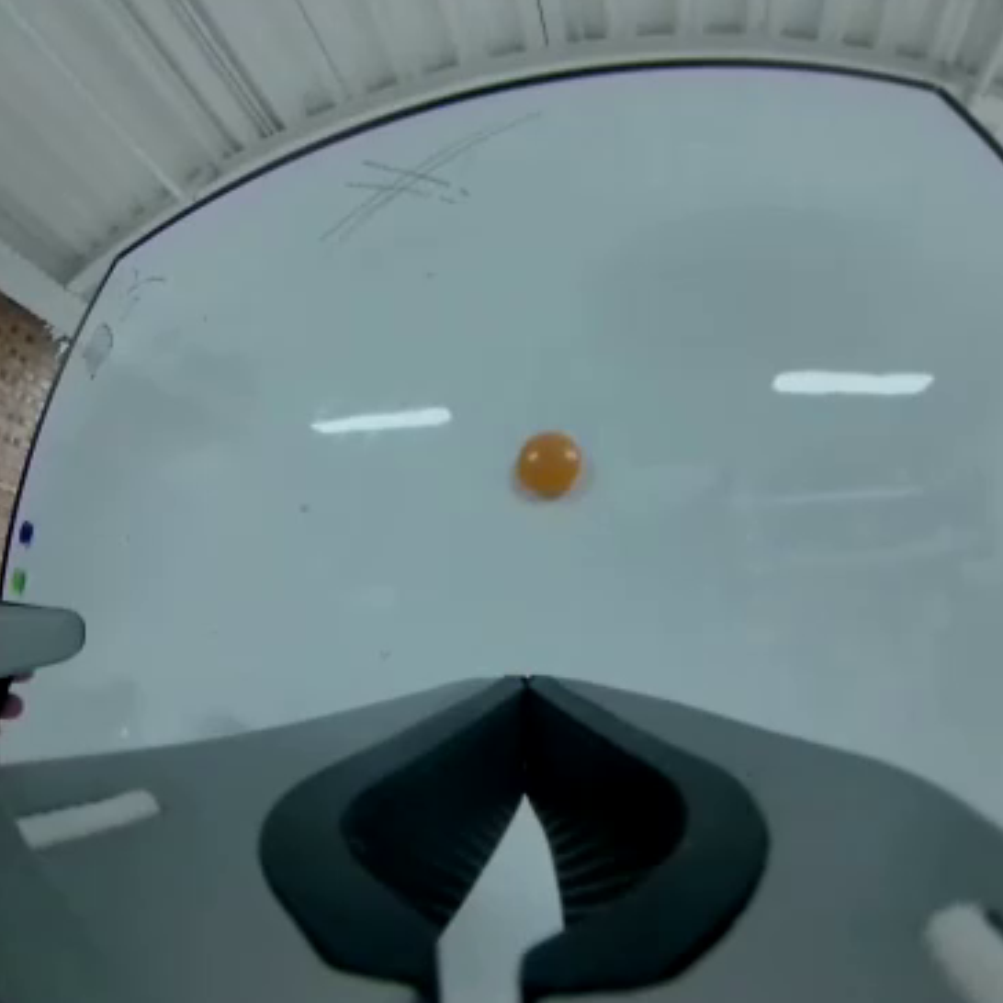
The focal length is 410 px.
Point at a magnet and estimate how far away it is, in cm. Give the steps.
Position in the image: (549, 464)
Opposite edges: (548, 431), (548, 500)
Size in the image = 500 - 431 = 69 px
True size ~ 3.5 cm
Depth = focal length * true size / size in the image = 410 * 3.5 / 69 = 20.8 cm
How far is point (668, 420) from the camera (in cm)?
20.3
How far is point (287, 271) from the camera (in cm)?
32.9
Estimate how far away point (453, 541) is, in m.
0.203
